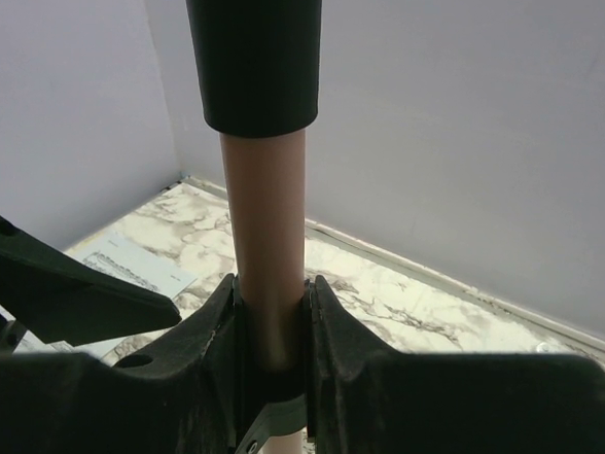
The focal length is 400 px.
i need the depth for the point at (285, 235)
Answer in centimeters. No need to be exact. ~10cm
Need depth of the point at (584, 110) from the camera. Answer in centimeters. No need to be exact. ~40cm
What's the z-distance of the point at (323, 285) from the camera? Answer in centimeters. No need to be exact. ~13cm
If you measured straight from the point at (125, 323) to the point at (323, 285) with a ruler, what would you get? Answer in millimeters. ~106mm
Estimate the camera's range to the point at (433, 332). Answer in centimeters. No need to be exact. ~53cm
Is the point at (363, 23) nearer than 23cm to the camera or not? no
